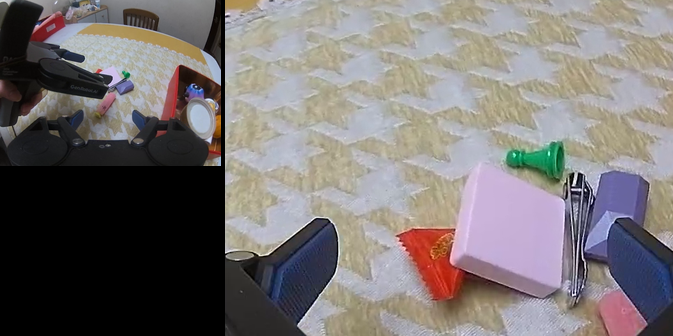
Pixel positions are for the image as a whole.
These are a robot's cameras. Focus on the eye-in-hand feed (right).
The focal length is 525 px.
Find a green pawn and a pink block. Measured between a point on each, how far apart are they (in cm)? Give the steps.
Green pawn: at (535, 157), depth ≈ 22.9 cm
Pink block: at (511, 238), depth ≈ 18.8 cm
Difference across the image ≈ 2.9 cm
Depth difference = 22.9 - 18.8 = 4.1 cm
Distance = √(difference across the image² + depth difference²) = √(2.9² + 4.1²) = 5.0 cm
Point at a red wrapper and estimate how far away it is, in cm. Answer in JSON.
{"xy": [433, 257], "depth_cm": 18.4}
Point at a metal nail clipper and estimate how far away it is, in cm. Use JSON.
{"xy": [576, 236], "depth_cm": 19.7}
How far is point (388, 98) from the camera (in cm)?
27.5
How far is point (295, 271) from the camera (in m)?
0.111
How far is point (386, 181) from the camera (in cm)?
23.6
